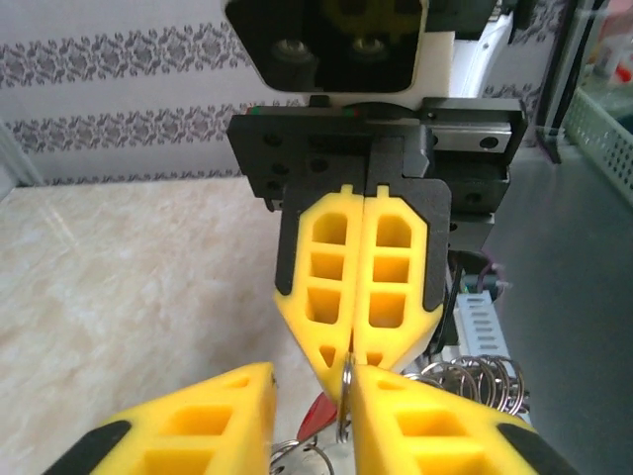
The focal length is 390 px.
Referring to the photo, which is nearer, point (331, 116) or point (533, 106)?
point (331, 116)

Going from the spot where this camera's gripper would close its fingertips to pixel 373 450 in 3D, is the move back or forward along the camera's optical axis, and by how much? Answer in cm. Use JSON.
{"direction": "back", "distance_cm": 2.5}

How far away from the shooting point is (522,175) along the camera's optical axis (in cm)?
61.9

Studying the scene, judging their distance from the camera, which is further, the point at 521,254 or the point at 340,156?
the point at 521,254

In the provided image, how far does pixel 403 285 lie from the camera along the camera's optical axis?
0.11m

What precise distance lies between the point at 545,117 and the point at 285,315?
2.249 feet

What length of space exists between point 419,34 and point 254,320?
42.1 centimetres

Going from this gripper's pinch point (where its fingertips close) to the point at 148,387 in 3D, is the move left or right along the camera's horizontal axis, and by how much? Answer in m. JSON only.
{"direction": "left", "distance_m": 0.178}

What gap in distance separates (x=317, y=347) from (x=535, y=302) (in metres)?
0.42

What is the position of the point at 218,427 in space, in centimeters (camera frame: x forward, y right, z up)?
(7.5, -1.8, -3.6)

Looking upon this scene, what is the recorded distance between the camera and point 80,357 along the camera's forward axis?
0.46 meters

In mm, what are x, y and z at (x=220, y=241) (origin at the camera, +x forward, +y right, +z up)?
(586, -135, -2)

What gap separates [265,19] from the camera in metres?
0.09

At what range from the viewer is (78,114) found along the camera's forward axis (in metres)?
0.72

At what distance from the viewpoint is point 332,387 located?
0.366 feet

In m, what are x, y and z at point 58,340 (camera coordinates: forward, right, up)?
(0.483, -0.315, -0.126)

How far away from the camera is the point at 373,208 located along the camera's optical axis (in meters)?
0.12

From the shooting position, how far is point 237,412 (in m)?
0.07

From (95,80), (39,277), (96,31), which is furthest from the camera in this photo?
(95,80)

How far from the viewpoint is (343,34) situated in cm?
9.5

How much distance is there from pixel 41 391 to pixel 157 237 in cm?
25.7

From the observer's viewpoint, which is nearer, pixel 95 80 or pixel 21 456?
pixel 21 456

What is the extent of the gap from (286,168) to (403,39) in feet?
0.23

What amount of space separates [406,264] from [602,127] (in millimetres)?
638

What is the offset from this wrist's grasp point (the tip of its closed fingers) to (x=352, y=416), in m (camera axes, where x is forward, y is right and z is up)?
(0.003, 0.010, -0.010)

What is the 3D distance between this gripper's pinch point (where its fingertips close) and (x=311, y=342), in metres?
0.02

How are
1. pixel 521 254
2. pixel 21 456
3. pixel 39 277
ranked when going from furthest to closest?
pixel 39 277 → pixel 521 254 → pixel 21 456
